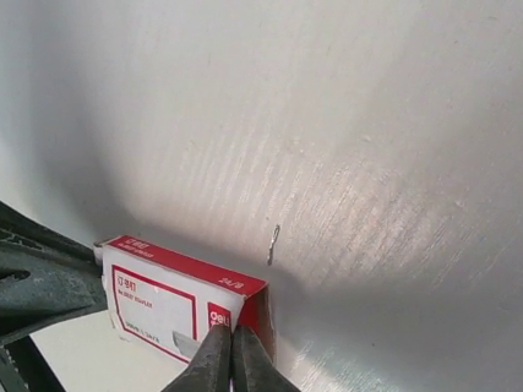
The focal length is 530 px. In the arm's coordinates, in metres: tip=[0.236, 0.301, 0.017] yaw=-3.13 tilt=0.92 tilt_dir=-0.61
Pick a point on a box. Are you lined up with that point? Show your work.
Box: pixel (176, 295)
Where the gripper would land, going straight down: (258, 321)
Error right in the picture ≈ -0.021 m
Error up in the picture ≈ 0.006 m
Picture right, in the arm's axes = (cos(yaw), sin(yaw)) = (cos(-3.13), sin(-3.13)) = (-1.000, -0.012)
Picture up, in the arm's axes = (-sin(yaw), cos(yaw)) = (0.012, -1.000)
Move = error right · picture right + error up · picture up = -0.021 · (-1.000, -0.012) + 0.006 · (0.012, -1.000) = (0.021, -0.006) m
Goal = tip + move = (0.236, 0.301) + (0.021, -0.006) = (0.257, 0.295) m
Distance to move = √(0.021² + (-0.006)²) = 0.022 m
Lined up (within 0.02 m)? 0.022 ≥ 0.02, so no
